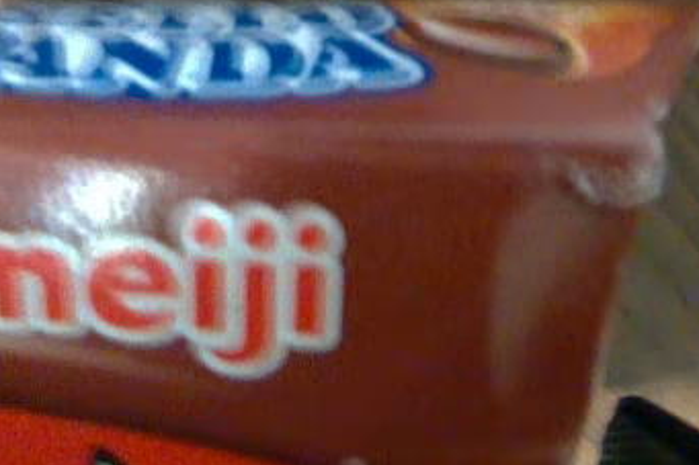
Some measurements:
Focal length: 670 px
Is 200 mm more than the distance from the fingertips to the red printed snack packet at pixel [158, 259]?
Yes.
